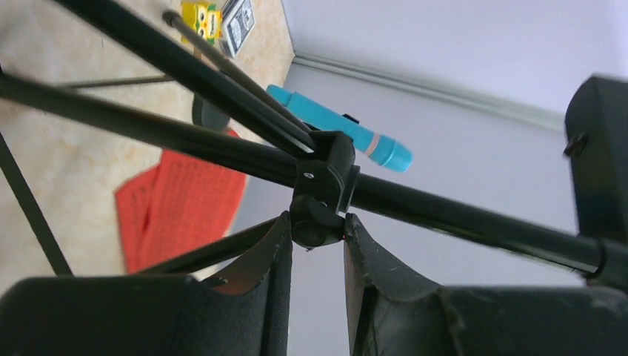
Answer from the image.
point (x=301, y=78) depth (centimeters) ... 92.6
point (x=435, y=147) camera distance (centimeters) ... 85.9
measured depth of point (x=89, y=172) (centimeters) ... 33.0
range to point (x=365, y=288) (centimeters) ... 7.1
